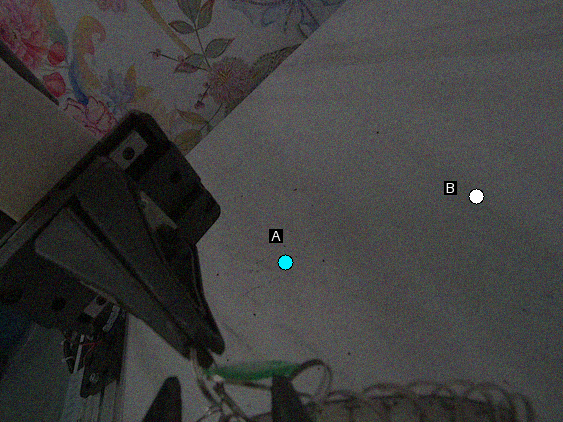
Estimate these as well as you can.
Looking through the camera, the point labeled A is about 33 centimetres away.
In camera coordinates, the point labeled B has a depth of 26 centimetres.
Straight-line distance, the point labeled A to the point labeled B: 16 centimetres.
